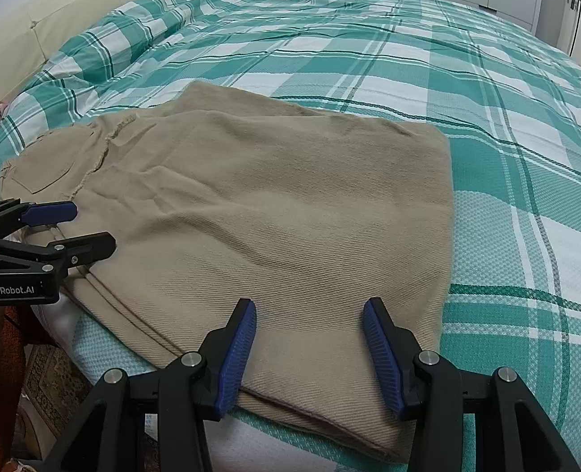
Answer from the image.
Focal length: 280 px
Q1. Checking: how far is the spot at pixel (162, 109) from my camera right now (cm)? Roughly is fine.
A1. 29

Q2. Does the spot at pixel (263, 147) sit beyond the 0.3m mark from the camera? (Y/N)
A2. N.

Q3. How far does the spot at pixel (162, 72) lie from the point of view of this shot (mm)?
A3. 452

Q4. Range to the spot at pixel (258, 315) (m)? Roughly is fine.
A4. 0.12

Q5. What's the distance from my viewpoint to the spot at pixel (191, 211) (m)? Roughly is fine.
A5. 0.16

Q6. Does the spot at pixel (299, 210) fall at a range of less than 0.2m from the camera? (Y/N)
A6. Y.

